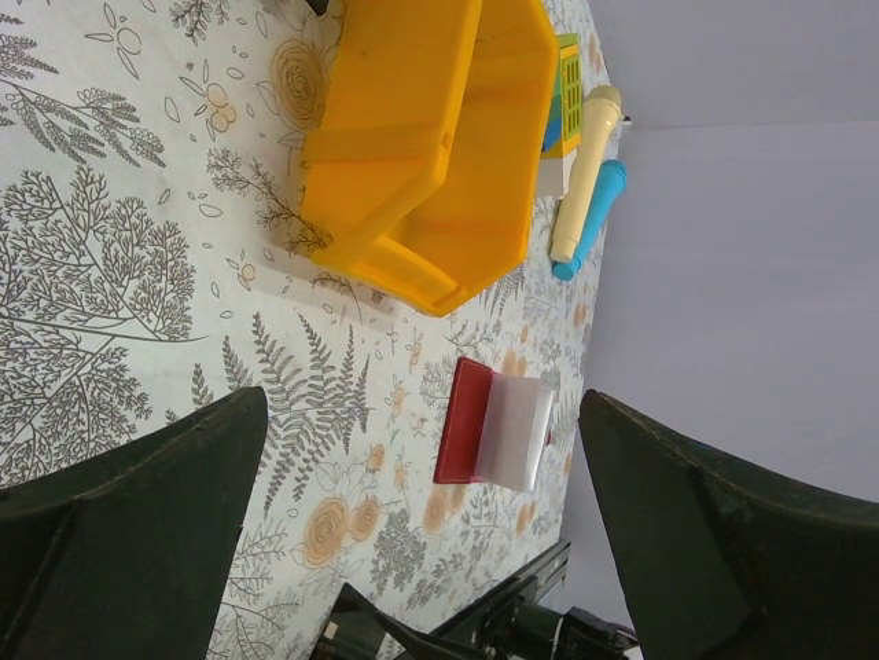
Advance the TCP 300 mm along its approach direction: would it remain short of the yellow bin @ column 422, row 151? Answer in JSON.
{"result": false}
